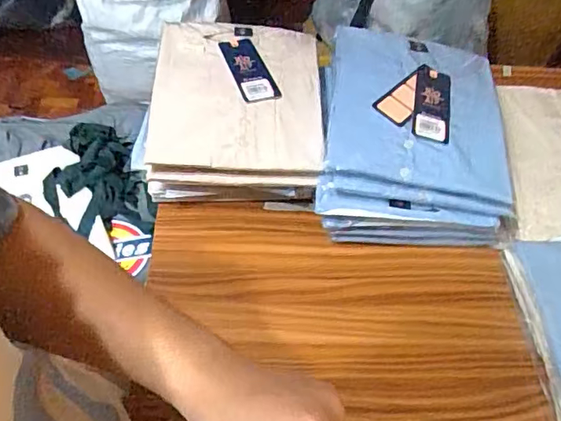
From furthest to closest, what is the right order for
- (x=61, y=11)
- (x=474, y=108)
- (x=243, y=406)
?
(x=61, y=11) → (x=474, y=108) → (x=243, y=406)

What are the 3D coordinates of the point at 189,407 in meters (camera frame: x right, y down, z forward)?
(-0.059, 0.127, 0.316)

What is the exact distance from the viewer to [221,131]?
0.57 m

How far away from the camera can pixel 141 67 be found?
1466mm

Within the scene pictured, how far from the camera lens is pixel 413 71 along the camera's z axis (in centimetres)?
61.4

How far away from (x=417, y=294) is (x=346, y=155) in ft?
0.64

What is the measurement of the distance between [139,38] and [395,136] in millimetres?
1059

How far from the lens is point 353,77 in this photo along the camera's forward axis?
1.946 feet

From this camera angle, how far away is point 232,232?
2.044 ft

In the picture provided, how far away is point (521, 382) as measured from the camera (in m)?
0.55

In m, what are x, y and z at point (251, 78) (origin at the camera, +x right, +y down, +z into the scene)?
(-0.036, -0.163, 0.607)

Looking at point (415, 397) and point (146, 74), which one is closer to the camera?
point (415, 397)

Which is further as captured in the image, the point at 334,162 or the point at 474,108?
the point at 474,108

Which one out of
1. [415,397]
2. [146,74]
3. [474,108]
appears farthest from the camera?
[146,74]

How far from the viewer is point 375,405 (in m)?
0.53

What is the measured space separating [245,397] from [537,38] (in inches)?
66.61

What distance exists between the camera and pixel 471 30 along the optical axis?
4.436ft

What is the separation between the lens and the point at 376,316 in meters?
0.58

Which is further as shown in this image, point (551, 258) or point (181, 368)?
point (551, 258)

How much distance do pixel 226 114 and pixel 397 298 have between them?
11.87 inches

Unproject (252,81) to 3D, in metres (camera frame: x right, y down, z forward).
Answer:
(-0.035, -0.160, 0.606)

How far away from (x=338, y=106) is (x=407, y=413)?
34.9 cm

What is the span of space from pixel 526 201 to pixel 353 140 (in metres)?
0.24
